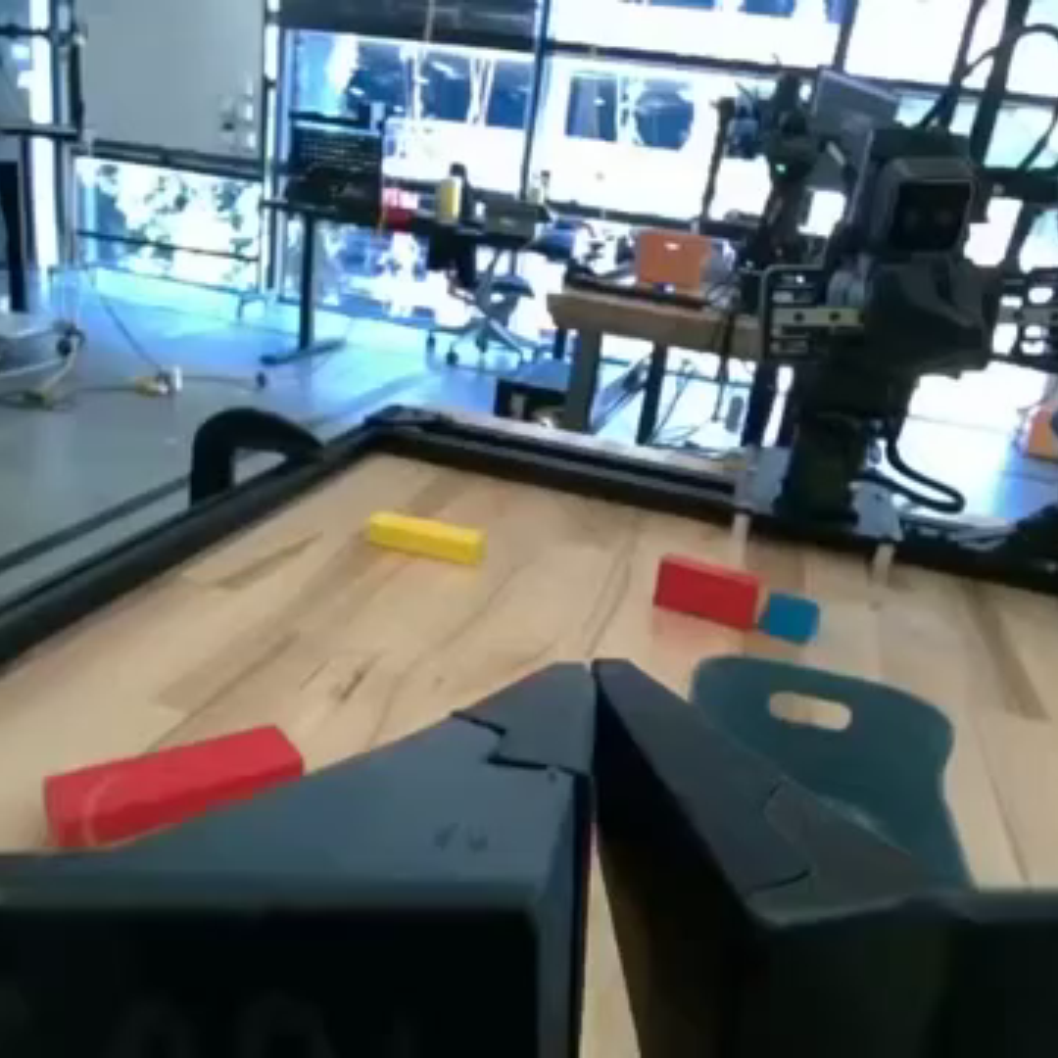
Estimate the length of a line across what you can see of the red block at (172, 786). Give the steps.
Physical size ≈ 9.2 cm
Endpoints: (47, 818), (298, 755)
Size in the image = √((298 - 47)² + (818 - 755)²) = 259 px
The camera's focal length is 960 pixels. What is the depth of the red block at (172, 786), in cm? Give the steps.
Distance from the camera = focal length · physical size / size in the image = 960 · 9.2 / 259 = 34.1 cm
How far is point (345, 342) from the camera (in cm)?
499.2
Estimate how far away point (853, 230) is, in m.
0.608
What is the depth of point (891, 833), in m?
0.370
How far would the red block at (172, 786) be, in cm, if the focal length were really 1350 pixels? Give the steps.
Distance from the camera = focal length · physical size / size in the image = 1350 · 9.2 / 259 = 48.0 cm
